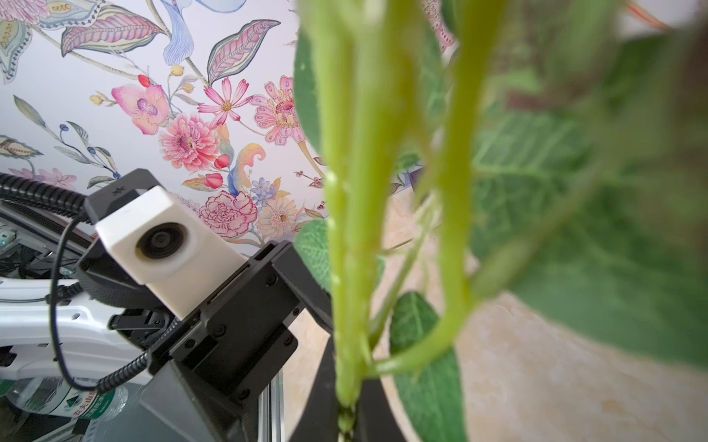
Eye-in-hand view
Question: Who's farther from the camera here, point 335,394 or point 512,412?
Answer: Point 512,412.

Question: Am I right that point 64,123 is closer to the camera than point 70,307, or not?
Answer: No.

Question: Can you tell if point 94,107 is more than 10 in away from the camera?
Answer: Yes.

